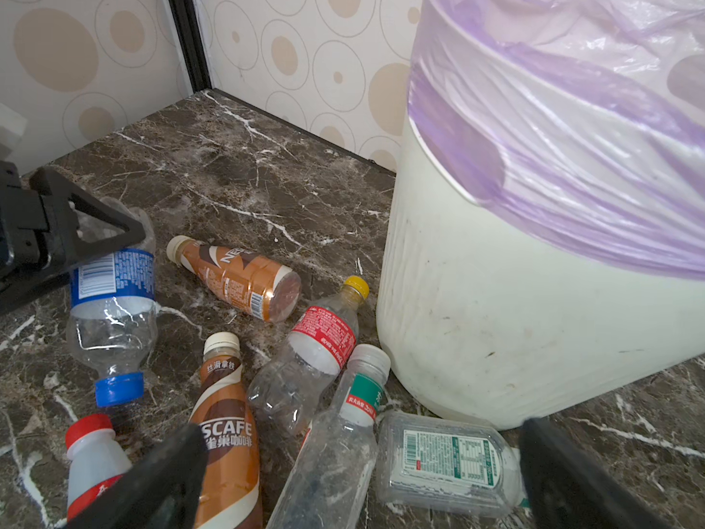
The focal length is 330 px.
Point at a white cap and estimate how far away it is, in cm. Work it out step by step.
Location: (367, 353)
Endpoints: (353, 350), (390, 364)
Size in pixels = √((390 - 353)² + (364 - 350)²) = 40 px
Real size ≈ 3.8 cm
Distance from the camera = focal length × real size / size in pixels = 330 × 3.8 / 40 = 31.4 cm
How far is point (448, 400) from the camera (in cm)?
28.9
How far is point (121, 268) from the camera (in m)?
0.26
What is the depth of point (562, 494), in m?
0.07
